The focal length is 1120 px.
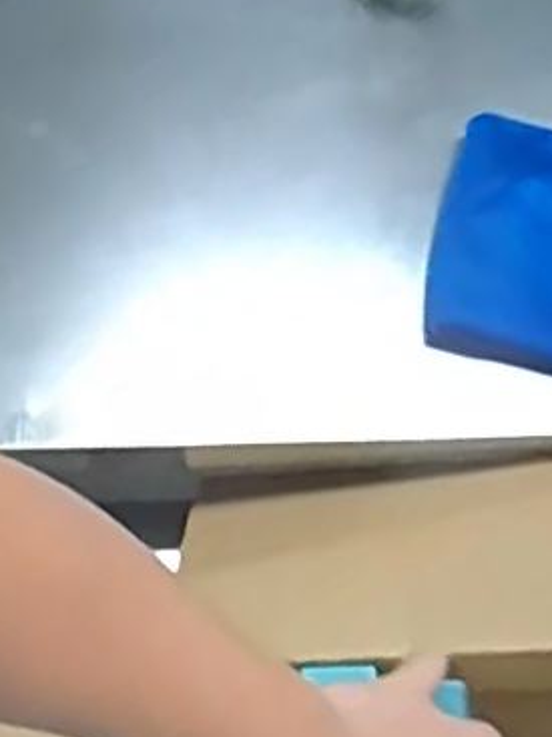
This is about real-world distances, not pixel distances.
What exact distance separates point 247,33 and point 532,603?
0.49 metres

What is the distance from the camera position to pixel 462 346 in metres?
0.76

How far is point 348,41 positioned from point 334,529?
0.40 m

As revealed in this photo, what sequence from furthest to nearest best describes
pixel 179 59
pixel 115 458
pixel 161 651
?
pixel 179 59, pixel 115 458, pixel 161 651

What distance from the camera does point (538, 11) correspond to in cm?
95.0

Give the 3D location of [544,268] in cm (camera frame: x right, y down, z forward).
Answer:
(18.4, -6.9, 77.3)

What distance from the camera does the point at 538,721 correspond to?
30.40 inches

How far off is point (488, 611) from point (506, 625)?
16 mm

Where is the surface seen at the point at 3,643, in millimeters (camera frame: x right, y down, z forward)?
(-98, 98, 402)

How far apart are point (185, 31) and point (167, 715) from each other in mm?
575

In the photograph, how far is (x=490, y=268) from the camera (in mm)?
772

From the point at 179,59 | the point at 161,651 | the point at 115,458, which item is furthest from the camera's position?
the point at 179,59

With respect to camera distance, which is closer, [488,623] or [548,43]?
[488,623]

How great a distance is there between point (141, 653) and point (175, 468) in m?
0.32

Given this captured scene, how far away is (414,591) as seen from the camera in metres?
0.71

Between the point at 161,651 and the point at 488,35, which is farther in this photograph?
the point at 488,35

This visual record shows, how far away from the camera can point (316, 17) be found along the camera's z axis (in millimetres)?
897

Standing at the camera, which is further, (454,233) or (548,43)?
(548,43)

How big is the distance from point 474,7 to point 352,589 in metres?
0.51

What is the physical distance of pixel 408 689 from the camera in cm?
54.4

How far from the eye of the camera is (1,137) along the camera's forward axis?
0.86m

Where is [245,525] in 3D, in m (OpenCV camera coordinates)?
(-0.021, 0.107, 0.776)

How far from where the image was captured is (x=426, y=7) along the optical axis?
2.991 feet
